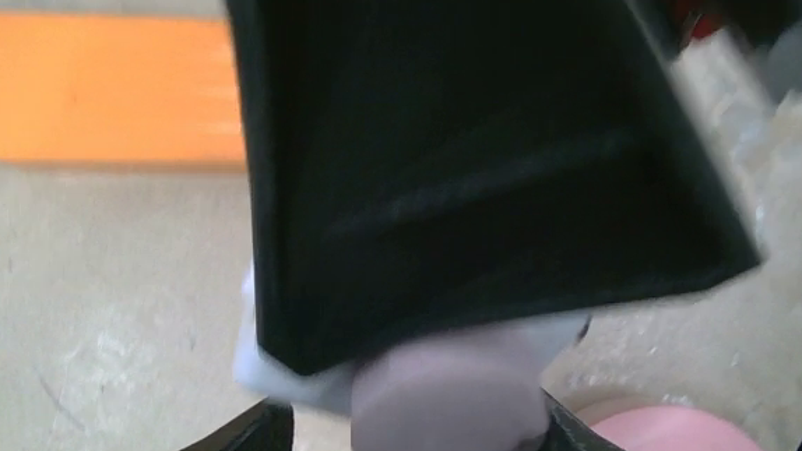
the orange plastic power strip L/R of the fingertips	left
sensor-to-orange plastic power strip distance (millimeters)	204
